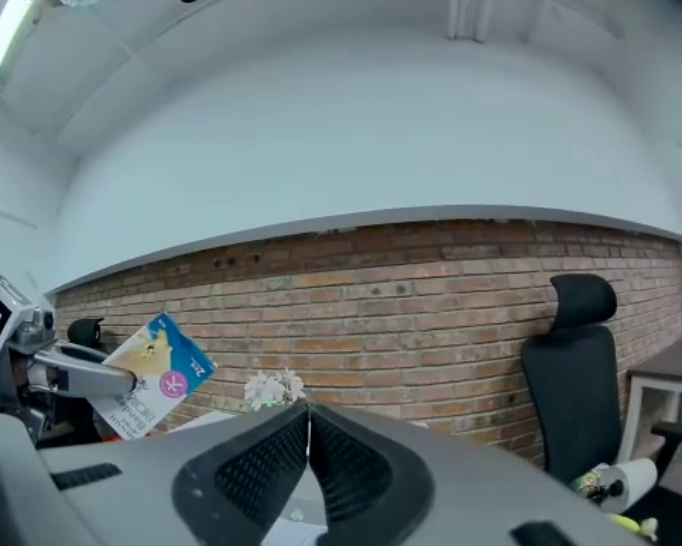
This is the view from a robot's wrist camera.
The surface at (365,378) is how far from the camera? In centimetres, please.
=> It's roughly 66.8 cm from the lens.
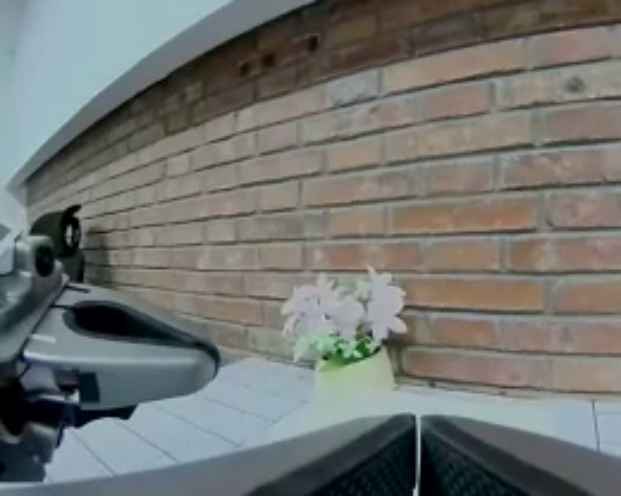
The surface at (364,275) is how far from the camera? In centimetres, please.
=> It's roughly 62.3 cm from the lens.
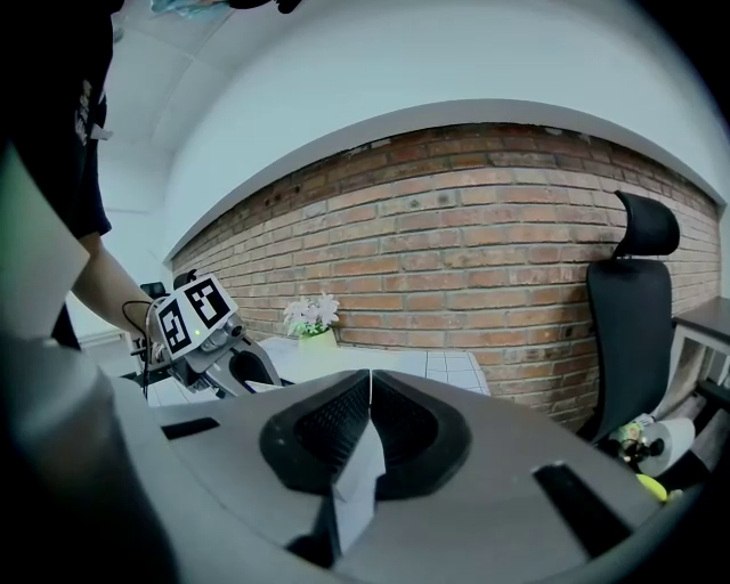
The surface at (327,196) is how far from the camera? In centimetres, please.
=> It's roughly 59.0 cm from the lens.
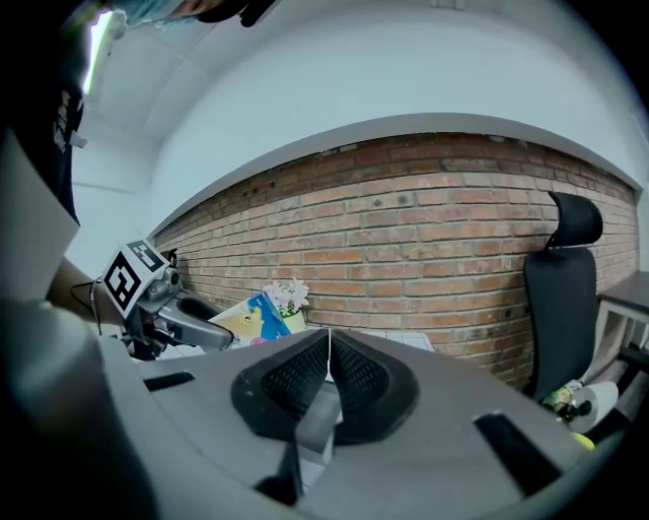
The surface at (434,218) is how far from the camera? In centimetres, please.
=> It's roughly 43.6 cm from the lens.
